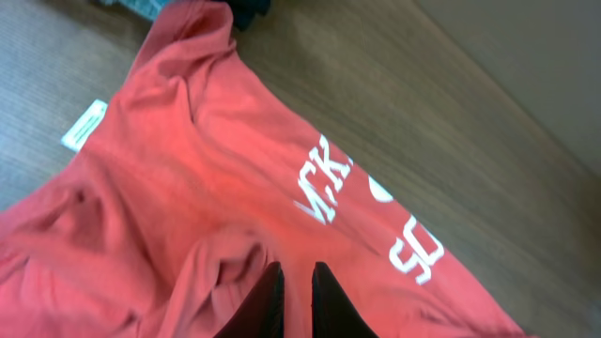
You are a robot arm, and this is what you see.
real distance pixel 223,202 to the red T-shirt at 188,188: 0.026 m
the red T-shirt at 188,188 depth (from camera): 0.201 m
depth to pixel 83,161: 0.174 m
pixel 243,111 camera distance: 0.234 m
pixel 83,161 → pixel 56,30 length: 0.089 m
pixel 223,202 camera depth: 0.211 m
